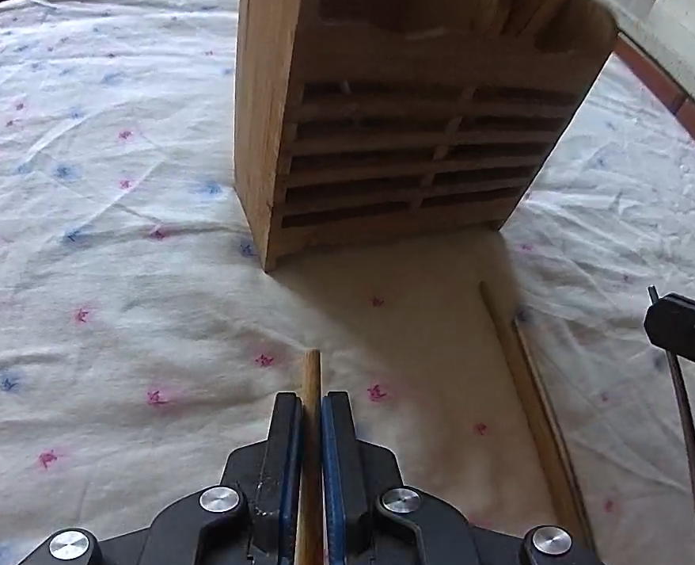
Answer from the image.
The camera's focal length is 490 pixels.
Q: Find the depth of the slatted wooden utensil holder seen at (400,144).
[A] 17.9 centimetres [B] 29.1 centimetres [C] 11.0 centimetres
A: A
Q: Give the depth of the flowery white tablecloth seen at (12,254) relative to the camera.
[A] 18.3 centimetres [B] 4.6 centimetres [C] 9.2 centimetres
A: A
Q: Need to know the nearer one: the spot at pixel (145,467) or the spot at pixel (504,359).
[A] the spot at pixel (145,467) [B] the spot at pixel (504,359)
A: A
Q: In this image, which is closer: the spot at pixel (219,346) or the spot at pixel (256,513)?
[A] the spot at pixel (219,346) [B] the spot at pixel (256,513)
A: B
Q: If you measured straight from the spot at pixel (219,346) to the flowery white tablecloth seen at (12,254) with a ruler, what would you get?
[A] 22.2 centimetres [B] 45.8 centimetres [C] 10.8 centimetres [D] 94.3 centimetres
A: C
Q: I want to know how far the spot at pixel (35,385) is from the camera.
[A] 7.5 centimetres [B] 32.1 centimetres [C] 15.5 centimetres
A: C
